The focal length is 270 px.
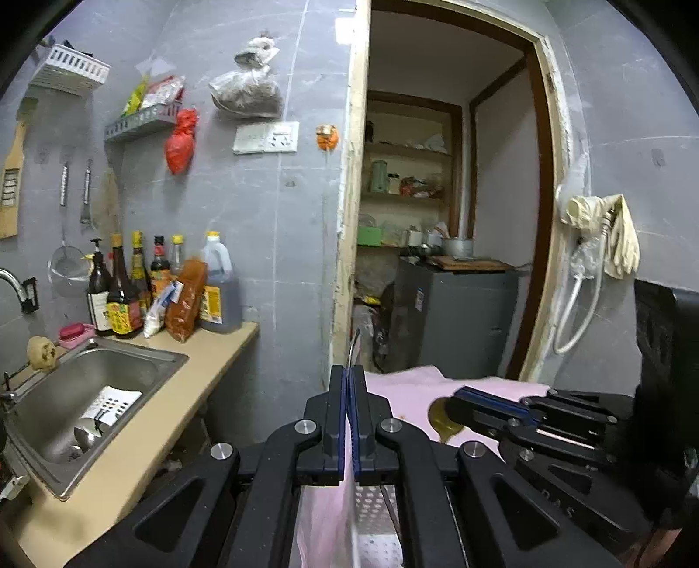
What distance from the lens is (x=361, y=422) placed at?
0.08 meters

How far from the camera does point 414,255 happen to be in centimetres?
147.1

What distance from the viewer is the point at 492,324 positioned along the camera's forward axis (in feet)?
3.71

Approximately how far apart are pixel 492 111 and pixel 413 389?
175.4cm

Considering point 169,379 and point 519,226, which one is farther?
point 519,226

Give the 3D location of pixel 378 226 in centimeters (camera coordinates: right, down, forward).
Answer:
(25.4, -58.5, 196.1)

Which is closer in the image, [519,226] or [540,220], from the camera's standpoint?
[540,220]

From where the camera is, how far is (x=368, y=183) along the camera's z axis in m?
1.83

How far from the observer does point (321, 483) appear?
6.6 centimetres

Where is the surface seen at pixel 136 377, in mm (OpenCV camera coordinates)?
(-482, 168, 465)

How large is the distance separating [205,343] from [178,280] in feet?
0.57

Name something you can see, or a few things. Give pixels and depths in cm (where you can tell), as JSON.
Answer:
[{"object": "steel sink", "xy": [88, 385]}, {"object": "gold spoon", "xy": [441, 421], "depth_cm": 15.4}, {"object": "beige counter", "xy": [209, 349], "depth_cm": 54.4}, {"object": "steel spoon", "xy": [353, 349]}, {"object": "pink cloth", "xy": [406, 388], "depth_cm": 44.1}]

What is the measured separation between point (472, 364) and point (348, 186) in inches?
39.64

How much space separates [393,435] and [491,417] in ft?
0.29

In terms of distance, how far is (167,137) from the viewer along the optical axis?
1.826ft

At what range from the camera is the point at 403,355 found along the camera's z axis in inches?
54.79

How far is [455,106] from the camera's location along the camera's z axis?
152.8 cm

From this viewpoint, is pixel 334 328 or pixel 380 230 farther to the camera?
pixel 380 230
